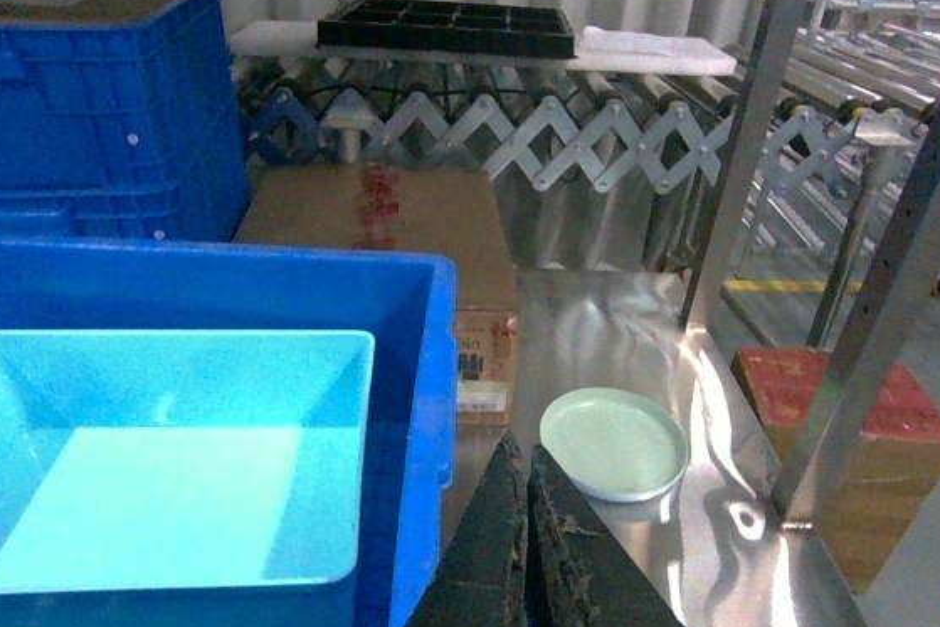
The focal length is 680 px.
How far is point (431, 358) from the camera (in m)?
0.447
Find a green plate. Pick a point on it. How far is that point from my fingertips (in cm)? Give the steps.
Where the fingertips would meet: pixel (513, 464), depth ≈ 10.1 cm
Green plate: pixel (614, 444), depth ≈ 88.4 cm
Ahead = object depth - fingertip depth = 88.4 - 10.1 = 78.3 cm
Right of the fingertips ≈ 20.3 cm
Down from the fingertips ≈ 15.2 cm
Straight-line distance = √(ahead² + right² + down²) = √(78.3² + 20.3² + 15.2²) = 82.3 cm
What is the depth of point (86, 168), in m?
0.692
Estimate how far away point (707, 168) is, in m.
1.226
